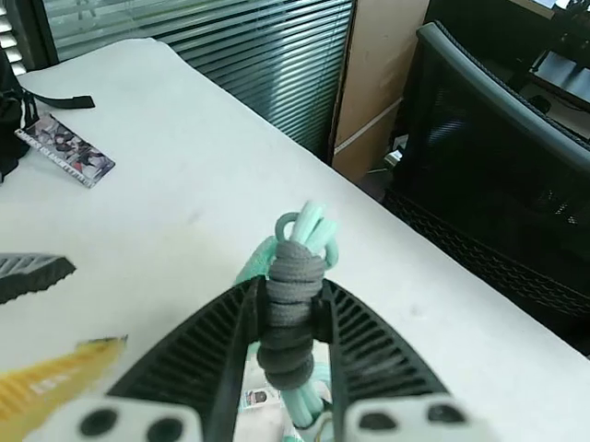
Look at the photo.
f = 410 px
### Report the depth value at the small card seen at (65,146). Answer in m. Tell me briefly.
Estimated at 0.495 metres.

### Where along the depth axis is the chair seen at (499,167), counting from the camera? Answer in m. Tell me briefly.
Looks like 0.520 metres.

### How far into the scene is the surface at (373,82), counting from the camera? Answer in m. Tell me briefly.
1.178 metres, roughly.

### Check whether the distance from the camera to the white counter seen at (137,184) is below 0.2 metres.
Nope

